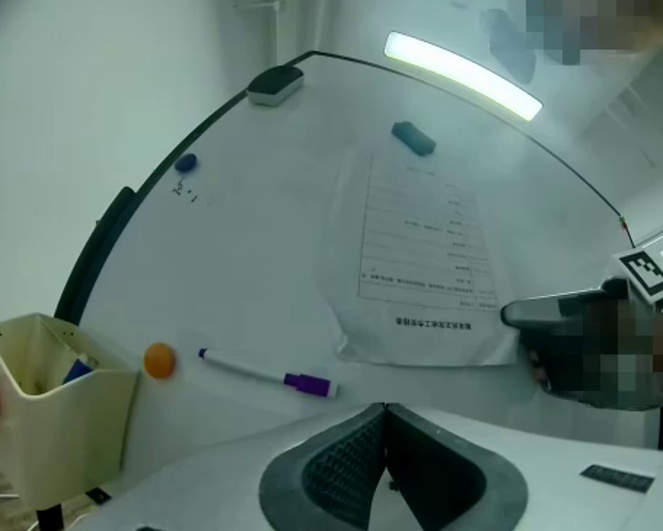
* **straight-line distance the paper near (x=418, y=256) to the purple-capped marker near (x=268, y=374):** 7.2in
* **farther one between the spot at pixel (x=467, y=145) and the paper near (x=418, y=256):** The spot at pixel (x=467, y=145)
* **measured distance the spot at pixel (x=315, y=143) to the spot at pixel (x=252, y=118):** 4.8in
